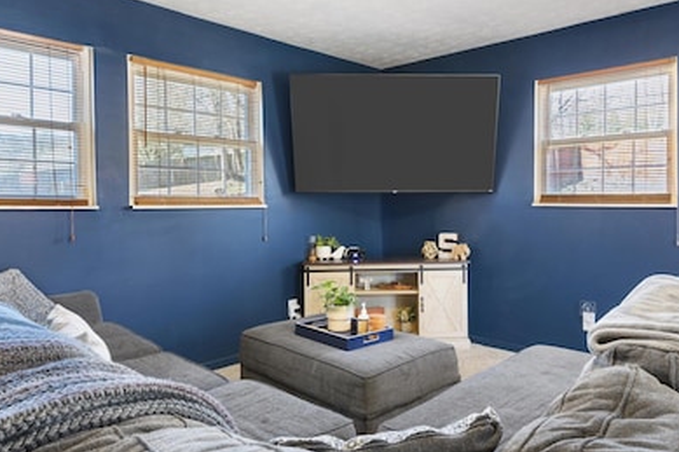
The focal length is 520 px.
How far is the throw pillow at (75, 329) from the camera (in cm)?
226.9
